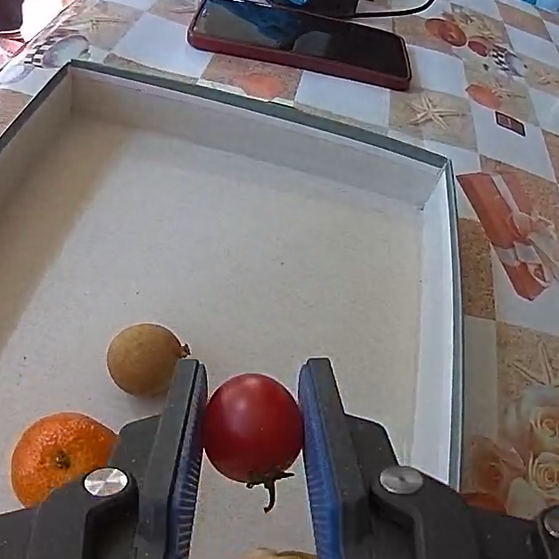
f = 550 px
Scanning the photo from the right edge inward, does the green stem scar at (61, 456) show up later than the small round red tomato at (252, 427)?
yes

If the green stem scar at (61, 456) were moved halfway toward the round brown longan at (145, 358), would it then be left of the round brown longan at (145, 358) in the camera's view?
yes

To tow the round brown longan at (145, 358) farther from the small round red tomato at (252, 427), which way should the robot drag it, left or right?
left

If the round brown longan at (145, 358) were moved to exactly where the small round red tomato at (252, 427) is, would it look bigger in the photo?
yes

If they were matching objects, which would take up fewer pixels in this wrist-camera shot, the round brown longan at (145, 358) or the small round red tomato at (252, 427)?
the round brown longan

